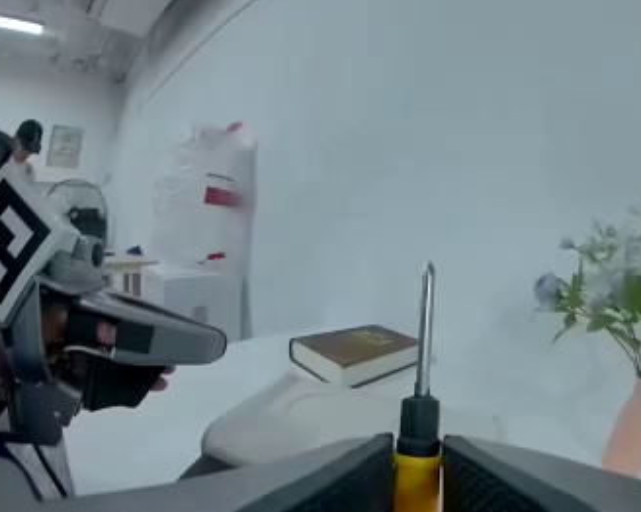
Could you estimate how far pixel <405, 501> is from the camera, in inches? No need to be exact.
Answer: 3 in
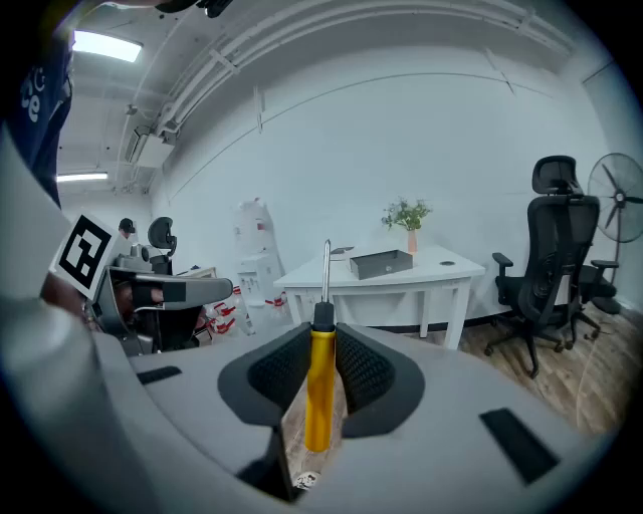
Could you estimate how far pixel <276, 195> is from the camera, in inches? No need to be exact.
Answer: 52 in
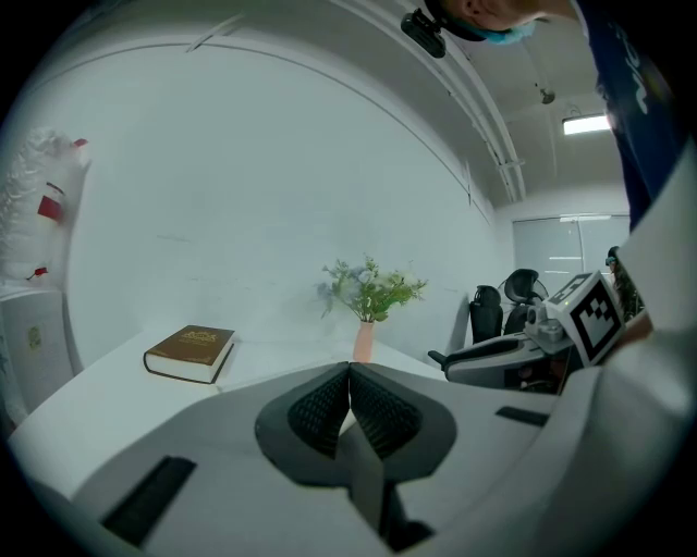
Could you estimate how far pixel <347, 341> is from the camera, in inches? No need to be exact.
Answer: 27 in
